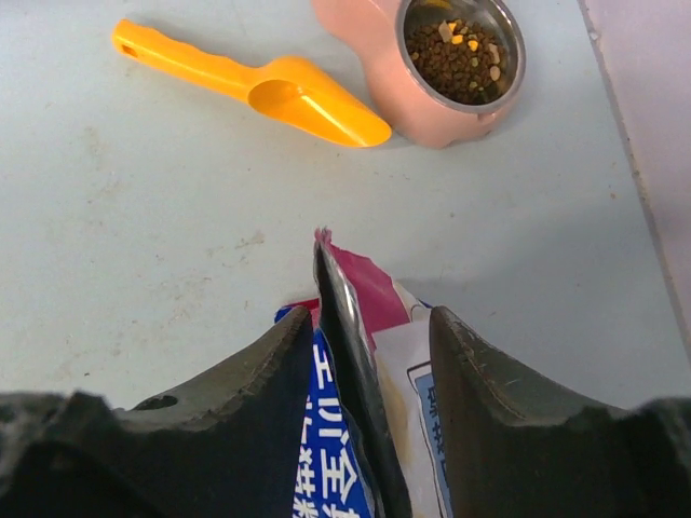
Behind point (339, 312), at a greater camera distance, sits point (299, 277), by 26 centimetres.
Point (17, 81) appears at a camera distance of 36 centimetres.
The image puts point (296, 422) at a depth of 12 centimetres.
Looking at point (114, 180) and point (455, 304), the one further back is point (455, 304).
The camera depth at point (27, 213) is 35 centimetres.
